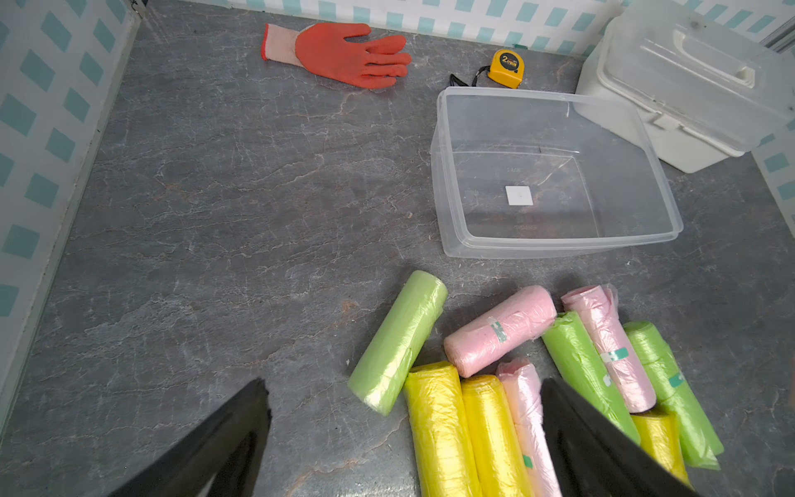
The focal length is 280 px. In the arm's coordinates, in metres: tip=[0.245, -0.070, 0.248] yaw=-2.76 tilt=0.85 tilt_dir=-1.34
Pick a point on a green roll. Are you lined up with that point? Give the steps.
Green roll: pixel (379, 375)
Going straight down, the gripper lands at: (368, 370)
Error right in the image ~ 0.011 m
Error up in the image ~ -0.005 m
Image right, in the arm's axes = (cos(yaw), sin(yaw)) = (cos(-2.76), sin(-2.76)) = (-0.928, -0.372)
Image up, in the arm's axes = (-sin(yaw), cos(yaw)) = (0.372, -0.928)
Move = error right * image right + error up * image up = 0.011 * (-0.928, -0.372) + (-0.005) * (0.372, -0.928) = (-0.012, 0.001) m
New position = tip + move = (0.245, -0.070) + (-0.012, 0.001) = (0.233, -0.069) m
Distance to move = sqrt((-0.012)**2 + 0.001**2) = 0.012 m
Lined up (within 0.02 m)? 0.012 < 0.02, so yes
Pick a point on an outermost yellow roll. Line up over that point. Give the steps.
Outermost yellow roll: pixel (503, 477)
Going straight down, the gripper lands at: (368, 370)
Error right in the image ~ 0.133 m
Error up in the image ~ -0.091 m
Image right, in the arm's axes = (cos(yaw), sin(yaw)) = (cos(-2.76), sin(-2.76)) = (-0.928, -0.372)
Image up, in the arm's axes = (-sin(yaw), cos(yaw)) = (0.372, -0.928)
Move = error right * image right + error up * image up = 0.133 * (-0.928, -0.372) + (-0.091) * (0.372, -0.928) = (-0.157, 0.035) m
New position = tip + move = (0.245, -0.070) + (-0.157, 0.035) = (0.088, -0.035) m
Distance to move = sqrt((-0.157)**2 + 0.035**2) = 0.161 m
Lined up before moving (within 0.02 m)? 0.161 >= 0.02, so no
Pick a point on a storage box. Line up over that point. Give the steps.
Storage box: pixel (545, 187)
Going straight down, the gripper lands at: (368, 370)
Error right in the image ~ 0.271 m
Error up in the image ~ 0.244 m
Image right, in the arm's axes = (cos(yaw), sin(yaw)) = (cos(-2.76), sin(-2.76)) = (-0.928, -0.372)
Image up, in the arm's axes = (-sin(yaw), cos(yaw)) = (0.372, -0.928)
Move = error right * image right + error up * image up = 0.271 * (-0.928, -0.372) + 0.244 * (0.372, -0.928) = (-0.161, -0.327) m
New position = tip + move = (0.245, -0.070) + (-0.161, -0.327) = (0.084, -0.397) m
Distance to move = sqrt((-0.161)**2 + (-0.327)**2) = 0.364 m
Lined up before moving (within 0.02 m)? 0.364 >= 0.02, so no
